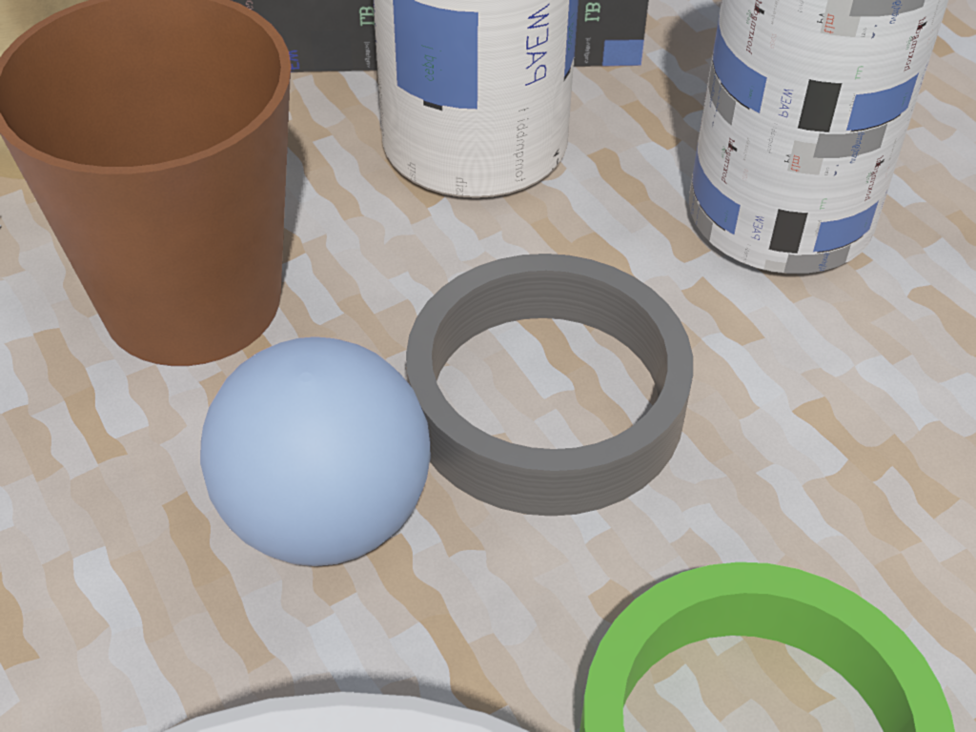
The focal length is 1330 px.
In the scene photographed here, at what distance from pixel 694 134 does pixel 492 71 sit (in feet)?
0.368

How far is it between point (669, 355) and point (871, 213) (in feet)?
0.331

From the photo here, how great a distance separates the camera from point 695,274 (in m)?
0.486

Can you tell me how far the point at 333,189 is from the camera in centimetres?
51.4

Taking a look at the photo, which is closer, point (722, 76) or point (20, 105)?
point (20, 105)

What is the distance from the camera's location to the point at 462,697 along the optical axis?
37.5cm

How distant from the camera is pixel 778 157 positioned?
0.442 meters

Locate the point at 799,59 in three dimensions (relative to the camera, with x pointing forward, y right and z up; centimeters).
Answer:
(41.2, 9.6, 9.5)

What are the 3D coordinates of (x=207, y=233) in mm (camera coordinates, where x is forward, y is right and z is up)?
(401, -85, 40)

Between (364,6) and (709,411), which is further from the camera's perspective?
(364,6)

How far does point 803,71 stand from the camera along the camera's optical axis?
414 millimetres

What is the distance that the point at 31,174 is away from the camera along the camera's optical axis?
0.387 metres

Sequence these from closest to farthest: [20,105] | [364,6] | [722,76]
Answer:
1. [20,105]
2. [722,76]
3. [364,6]

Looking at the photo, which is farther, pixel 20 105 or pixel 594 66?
pixel 594 66

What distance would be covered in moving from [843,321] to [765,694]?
0.497ft

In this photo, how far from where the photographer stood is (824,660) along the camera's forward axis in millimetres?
383

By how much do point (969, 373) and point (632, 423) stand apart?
12.0cm

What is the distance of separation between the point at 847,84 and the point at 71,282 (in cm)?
27.7

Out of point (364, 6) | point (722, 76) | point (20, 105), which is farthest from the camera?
point (364, 6)

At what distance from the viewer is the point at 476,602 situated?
395 millimetres

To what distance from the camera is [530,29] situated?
45.4 centimetres

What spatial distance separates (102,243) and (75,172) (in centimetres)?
3.3

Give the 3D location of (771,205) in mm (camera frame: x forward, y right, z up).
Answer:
(457, 97, 55)
